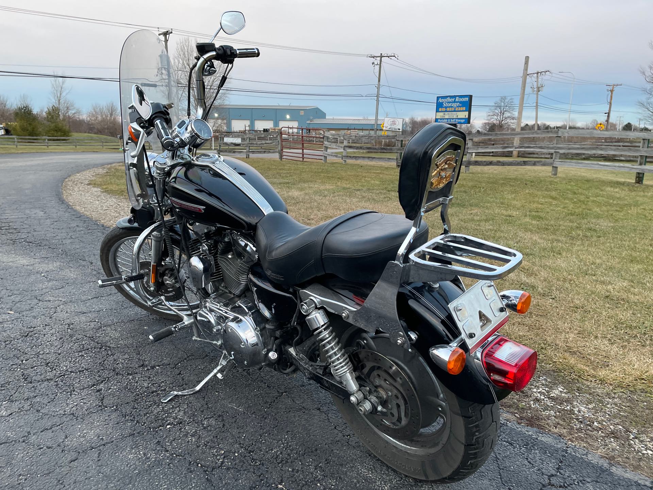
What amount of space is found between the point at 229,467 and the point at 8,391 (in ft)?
5.05

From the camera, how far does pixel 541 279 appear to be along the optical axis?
4480 millimetres

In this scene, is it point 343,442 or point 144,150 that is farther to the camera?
point 144,150

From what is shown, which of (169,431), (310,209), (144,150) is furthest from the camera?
(310,209)

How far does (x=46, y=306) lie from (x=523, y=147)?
1565cm

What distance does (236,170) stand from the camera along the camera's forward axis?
261cm

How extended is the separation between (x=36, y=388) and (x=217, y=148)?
25996 millimetres

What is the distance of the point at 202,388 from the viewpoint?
275 centimetres

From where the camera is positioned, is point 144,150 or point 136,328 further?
point 136,328

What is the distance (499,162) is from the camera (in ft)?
51.1

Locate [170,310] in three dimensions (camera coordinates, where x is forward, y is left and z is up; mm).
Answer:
(3232, 1124, -470)

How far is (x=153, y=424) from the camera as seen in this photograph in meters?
2.42

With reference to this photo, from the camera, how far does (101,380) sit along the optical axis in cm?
282

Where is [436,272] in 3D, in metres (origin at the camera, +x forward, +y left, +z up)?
(1.63, -0.40, -0.10)

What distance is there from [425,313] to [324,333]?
489 mm

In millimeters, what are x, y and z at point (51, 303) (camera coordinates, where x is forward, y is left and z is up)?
(3869, 2373, -503)

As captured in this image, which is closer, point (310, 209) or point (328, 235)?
point (328, 235)

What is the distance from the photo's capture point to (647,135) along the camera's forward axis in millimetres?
11953

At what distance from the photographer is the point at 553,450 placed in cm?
226

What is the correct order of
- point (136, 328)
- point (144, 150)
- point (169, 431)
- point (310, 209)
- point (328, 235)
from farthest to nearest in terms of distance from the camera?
point (310, 209) → point (136, 328) → point (144, 150) → point (169, 431) → point (328, 235)

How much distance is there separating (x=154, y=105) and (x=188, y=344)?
165cm

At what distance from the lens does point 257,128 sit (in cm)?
7500

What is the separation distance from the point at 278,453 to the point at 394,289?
1125 mm
